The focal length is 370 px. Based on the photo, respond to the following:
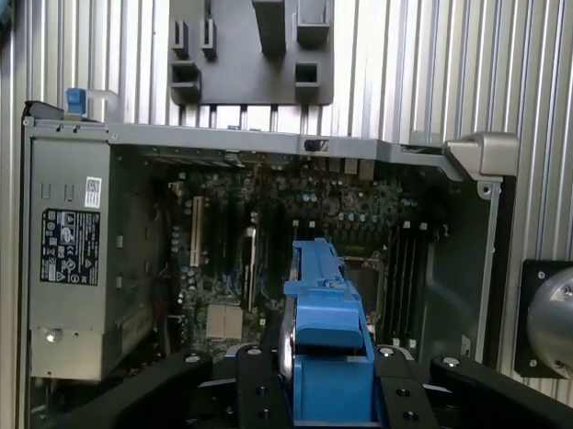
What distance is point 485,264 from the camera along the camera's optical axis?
1.082 ft

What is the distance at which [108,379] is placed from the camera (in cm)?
39.6

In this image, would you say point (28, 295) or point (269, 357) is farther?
point (28, 295)

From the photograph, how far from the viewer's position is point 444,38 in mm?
462

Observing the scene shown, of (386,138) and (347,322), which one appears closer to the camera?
(347,322)

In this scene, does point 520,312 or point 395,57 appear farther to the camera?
point 520,312

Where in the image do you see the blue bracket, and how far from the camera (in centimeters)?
(326, 315), 10.8 centimeters

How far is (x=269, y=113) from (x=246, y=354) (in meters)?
0.393

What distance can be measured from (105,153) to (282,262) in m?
0.243

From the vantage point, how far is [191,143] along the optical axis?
299 mm

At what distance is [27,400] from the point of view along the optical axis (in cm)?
32.7

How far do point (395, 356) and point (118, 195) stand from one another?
29.0 centimetres

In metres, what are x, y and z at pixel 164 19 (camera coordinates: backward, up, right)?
(-0.456, 0.246, -0.154)

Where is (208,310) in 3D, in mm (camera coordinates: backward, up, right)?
(-462, -123, -100)

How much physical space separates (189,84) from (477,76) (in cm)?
36.1

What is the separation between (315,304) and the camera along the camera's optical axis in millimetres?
112

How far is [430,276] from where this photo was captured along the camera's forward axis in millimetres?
460

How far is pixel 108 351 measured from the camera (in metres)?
0.333
